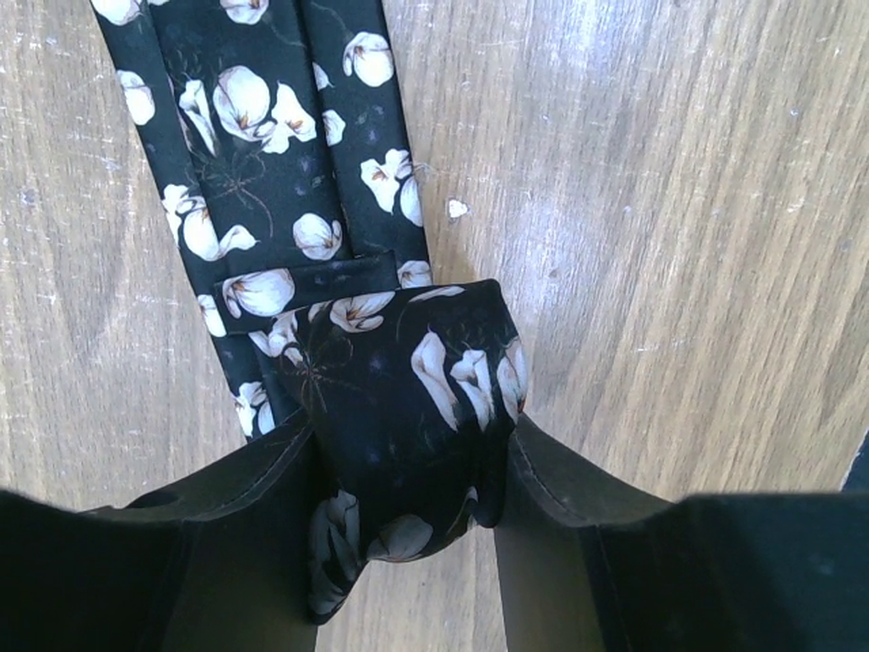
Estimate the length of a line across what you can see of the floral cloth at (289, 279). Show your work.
True size: about 6.4 cm
Edge pixels: (202, 313), (422, 229)
Size in pixels = sqrt((422 - 202)^2 + (313 - 229)^2) = 235 px
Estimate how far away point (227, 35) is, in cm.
12.2
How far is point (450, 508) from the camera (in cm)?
10.1
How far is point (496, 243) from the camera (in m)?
0.148
